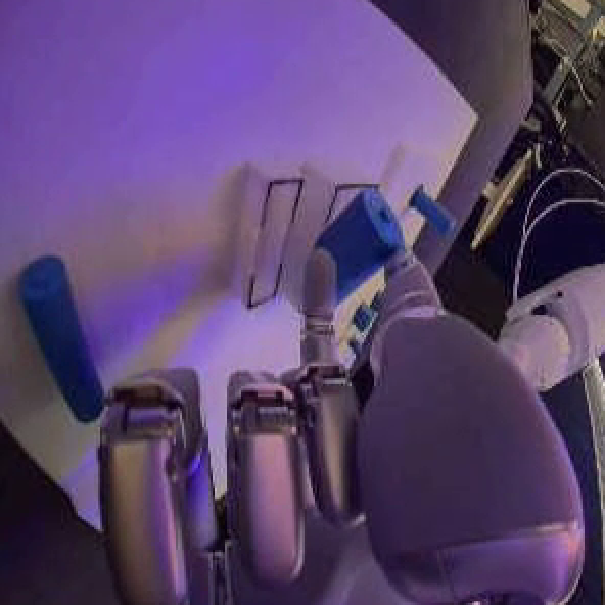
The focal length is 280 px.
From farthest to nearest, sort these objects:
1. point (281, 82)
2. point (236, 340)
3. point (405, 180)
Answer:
point (405, 180) → point (236, 340) → point (281, 82)

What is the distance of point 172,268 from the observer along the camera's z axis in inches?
4.12

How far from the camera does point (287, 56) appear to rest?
0.088m

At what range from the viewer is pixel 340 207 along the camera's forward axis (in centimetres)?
13.4

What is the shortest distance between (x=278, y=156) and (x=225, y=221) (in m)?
0.031

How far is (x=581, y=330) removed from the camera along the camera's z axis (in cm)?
22.7

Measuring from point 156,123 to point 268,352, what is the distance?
0.150m

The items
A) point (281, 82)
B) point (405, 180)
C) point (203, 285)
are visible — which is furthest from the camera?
point (405, 180)

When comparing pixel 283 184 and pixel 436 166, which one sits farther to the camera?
pixel 436 166

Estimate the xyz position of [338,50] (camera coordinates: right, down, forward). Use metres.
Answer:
(0.010, -0.085, 0.099)

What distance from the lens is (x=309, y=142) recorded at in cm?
12.0

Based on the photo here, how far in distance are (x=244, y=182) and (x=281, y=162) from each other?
0.060 ft

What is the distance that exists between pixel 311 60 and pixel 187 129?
0.169 ft

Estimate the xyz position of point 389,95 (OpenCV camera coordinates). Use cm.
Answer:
(4.3, -9.5, 13.5)

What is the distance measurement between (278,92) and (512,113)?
0.483m

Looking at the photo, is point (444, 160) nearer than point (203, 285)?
No

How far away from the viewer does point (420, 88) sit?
0.150 metres

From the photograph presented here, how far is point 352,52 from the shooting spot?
0.341 feet

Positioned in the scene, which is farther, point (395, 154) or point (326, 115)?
point (395, 154)

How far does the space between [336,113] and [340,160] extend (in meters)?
0.025

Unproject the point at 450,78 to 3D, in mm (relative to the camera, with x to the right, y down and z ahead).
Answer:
(102, -141, 166)

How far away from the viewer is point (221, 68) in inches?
3.01

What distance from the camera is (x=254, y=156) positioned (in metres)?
0.105
